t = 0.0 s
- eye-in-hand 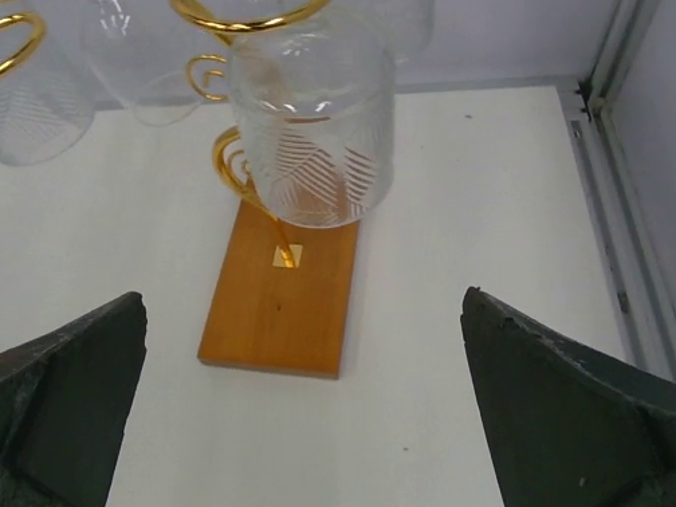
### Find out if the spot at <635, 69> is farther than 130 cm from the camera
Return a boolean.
false

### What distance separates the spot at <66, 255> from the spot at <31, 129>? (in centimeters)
The distance separating the spot at <66, 255> and the spot at <31, 129> is roughly 29.7 cm.

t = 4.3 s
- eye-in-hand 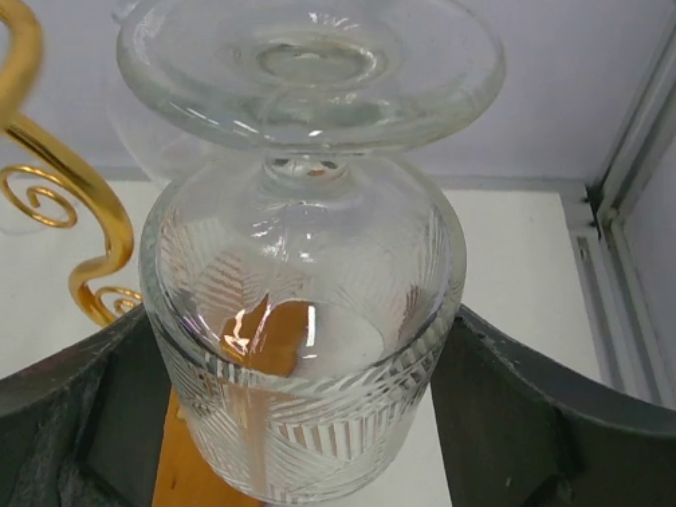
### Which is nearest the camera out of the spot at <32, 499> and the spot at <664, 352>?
Looking at the spot at <32, 499> and the spot at <664, 352>, the camera sits closer to the spot at <32, 499>.

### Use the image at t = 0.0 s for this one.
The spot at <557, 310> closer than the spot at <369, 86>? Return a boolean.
false

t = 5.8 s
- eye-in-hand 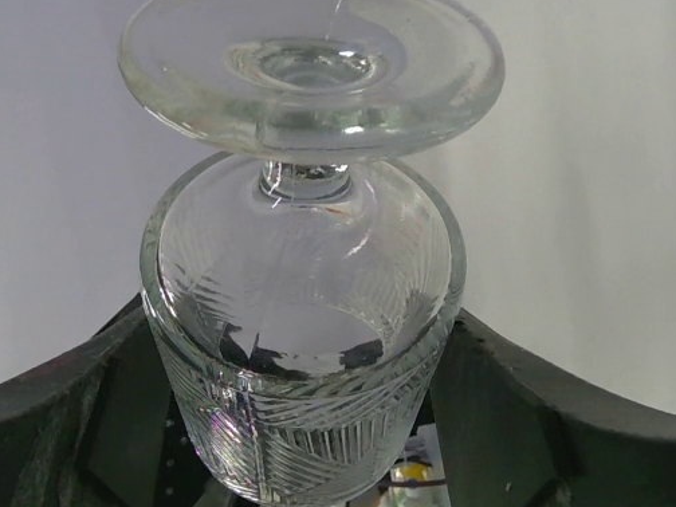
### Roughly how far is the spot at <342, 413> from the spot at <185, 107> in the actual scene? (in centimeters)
The spot at <342, 413> and the spot at <185, 107> sit about 6.4 cm from each other.

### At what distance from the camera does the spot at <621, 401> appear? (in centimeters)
The spot at <621, 401> appears at a camera distance of 7.8 cm.

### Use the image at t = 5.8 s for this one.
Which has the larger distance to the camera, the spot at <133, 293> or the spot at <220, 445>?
Looking at the spot at <133, 293> and the spot at <220, 445>, the one further back is the spot at <133, 293>.

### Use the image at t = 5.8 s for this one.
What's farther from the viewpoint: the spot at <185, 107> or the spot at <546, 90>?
Comparing how far the spot at <185, 107> and the spot at <546, 90> are from the camera, the farther is the spot at <546, 90>.

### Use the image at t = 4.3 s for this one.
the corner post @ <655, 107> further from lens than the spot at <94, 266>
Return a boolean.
true

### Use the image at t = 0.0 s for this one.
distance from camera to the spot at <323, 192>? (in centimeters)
Looking through the camera, the spot at <323, 192> is about 22.3 cm away.

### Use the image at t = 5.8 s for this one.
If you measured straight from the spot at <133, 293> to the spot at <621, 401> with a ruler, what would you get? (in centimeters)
In the real scene, the spot at <133, 293> and the spot at <621, 401> are separated by 96.7 cm, point to point.

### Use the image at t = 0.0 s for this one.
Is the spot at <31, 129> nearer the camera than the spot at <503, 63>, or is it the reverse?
Between the spot at <31, 129> and the spot at <503, 63>, the one closer to the camera is the spot at <31, 129>.

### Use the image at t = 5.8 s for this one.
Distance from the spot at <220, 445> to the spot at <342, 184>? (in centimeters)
In the real scene, the spot at <342, 184> and the spot at <220, 445> are separated by 6.4 cm, point to point.

